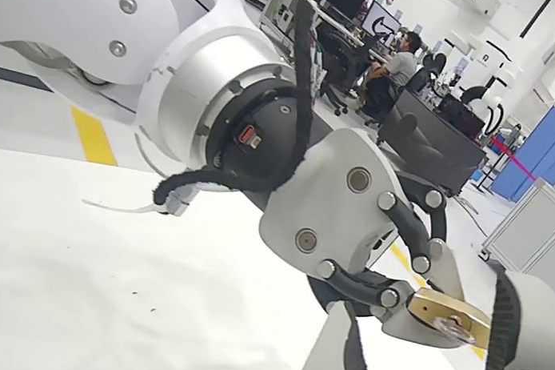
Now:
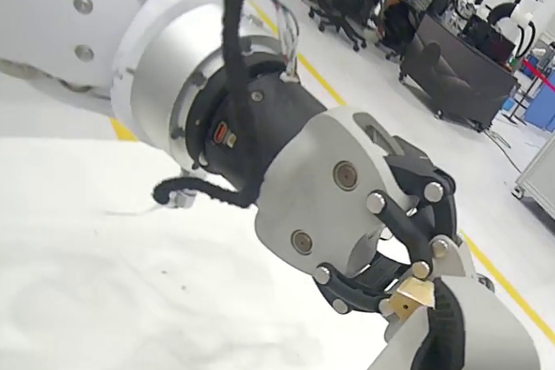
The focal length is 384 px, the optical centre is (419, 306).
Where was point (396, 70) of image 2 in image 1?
[374, 135]
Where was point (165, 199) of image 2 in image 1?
[161, 200]
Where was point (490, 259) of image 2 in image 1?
hidden
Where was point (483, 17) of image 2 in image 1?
[457, 96]
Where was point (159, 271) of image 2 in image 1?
[132, 289]
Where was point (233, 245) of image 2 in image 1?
[208, 272]
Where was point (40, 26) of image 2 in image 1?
[72, 24]
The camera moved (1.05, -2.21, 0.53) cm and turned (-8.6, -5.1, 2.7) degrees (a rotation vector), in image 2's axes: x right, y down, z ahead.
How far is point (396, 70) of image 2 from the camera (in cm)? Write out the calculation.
In image 1: (374, 135)
Lens distortion: too large to triangulate
Estimated depth: about 441.5 cm
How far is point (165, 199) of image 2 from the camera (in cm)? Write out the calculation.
In image 1: (161, 200)
Lens distortion: too large to triangulate
Estimated depth: about 18.3 cm
